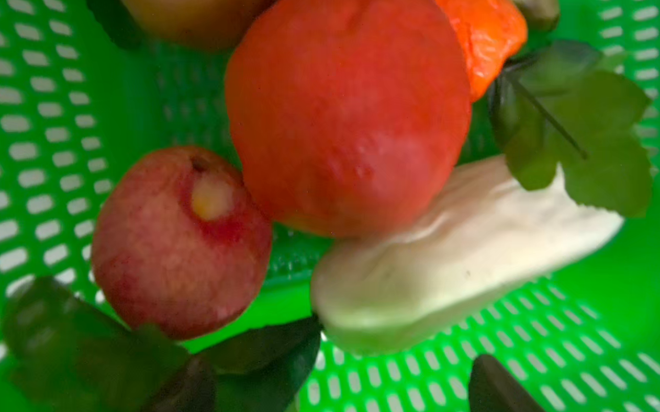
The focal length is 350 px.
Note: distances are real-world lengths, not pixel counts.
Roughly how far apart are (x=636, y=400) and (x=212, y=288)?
0.15 m

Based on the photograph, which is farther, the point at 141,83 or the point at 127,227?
the point at 141,83

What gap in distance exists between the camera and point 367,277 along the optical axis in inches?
4.41

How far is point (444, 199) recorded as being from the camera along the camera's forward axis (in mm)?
121

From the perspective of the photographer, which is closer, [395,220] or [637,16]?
[395,220]

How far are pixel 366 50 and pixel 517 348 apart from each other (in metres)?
0.13

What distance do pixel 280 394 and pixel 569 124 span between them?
11.8cm

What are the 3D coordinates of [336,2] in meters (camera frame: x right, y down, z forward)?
(0.002, -0.048, 0.084)

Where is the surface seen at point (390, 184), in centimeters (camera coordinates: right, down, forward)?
(1.6, -0.5, 9.0)

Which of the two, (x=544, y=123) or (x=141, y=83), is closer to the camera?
(x=544, y=123)

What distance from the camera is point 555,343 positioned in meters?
0.15

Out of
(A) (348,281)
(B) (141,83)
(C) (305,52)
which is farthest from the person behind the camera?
(B) (141,83)

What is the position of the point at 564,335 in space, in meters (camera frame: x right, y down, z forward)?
(0.098, 0.050, 0.147)

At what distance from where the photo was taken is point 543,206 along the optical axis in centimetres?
11.9

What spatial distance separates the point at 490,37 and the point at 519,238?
64 millimetres

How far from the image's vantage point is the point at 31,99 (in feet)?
0.40

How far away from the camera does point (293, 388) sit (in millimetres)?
108

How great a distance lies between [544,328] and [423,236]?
0.08 m

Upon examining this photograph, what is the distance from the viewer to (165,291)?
0.10 m

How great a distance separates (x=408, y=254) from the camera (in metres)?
0.11

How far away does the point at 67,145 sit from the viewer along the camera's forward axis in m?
0.13

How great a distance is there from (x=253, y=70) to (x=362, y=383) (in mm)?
120

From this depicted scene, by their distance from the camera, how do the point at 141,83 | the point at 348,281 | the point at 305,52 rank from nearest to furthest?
the point at 305,52 → the point at 348,281 → the point at 141,83
